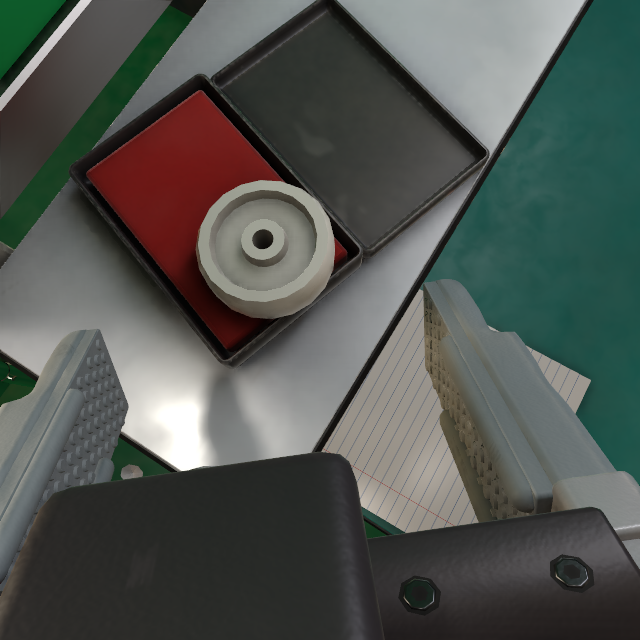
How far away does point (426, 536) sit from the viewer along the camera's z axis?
2.78 inches

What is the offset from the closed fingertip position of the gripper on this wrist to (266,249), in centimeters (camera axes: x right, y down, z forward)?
(-0.5, -3.3, 4.4)

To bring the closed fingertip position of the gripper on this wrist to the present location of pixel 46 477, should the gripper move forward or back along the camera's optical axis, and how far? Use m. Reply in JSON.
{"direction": "back", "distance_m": 0.051}

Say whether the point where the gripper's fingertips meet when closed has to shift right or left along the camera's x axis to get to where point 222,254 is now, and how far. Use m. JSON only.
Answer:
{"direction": "left", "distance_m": 0.022}

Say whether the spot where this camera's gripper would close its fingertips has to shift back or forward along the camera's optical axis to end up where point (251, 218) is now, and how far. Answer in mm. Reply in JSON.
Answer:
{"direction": "forward", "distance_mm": 53}

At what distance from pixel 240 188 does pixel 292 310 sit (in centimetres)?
5.0

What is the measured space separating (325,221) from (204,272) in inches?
1.89

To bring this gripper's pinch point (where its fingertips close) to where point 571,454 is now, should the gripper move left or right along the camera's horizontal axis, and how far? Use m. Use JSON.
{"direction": "right", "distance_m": 0.056}

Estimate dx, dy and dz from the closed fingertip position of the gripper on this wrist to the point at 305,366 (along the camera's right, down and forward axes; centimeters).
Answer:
(0.8, 1.1, 7.0)

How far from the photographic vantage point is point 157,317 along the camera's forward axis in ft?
0.766

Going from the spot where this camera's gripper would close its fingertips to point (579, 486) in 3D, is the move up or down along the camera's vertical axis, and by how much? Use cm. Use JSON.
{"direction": "down", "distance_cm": 1.8}

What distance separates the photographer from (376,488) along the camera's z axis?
513 mm

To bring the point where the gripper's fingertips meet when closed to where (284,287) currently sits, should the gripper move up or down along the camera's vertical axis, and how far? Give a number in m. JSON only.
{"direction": "up", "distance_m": 0.019}

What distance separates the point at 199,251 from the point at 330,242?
48 mm

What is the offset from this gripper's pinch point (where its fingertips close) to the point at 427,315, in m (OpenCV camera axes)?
(0.043, -0.009, -0.011)

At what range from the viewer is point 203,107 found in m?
0.239

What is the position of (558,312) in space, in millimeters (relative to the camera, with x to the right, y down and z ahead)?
(238, -7, 553)

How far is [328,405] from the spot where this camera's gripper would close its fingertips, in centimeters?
7.3

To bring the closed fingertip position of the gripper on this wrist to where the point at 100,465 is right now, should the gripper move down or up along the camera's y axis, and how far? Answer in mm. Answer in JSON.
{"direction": "down", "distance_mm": 28}

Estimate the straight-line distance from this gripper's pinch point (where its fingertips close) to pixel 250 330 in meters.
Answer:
0.061
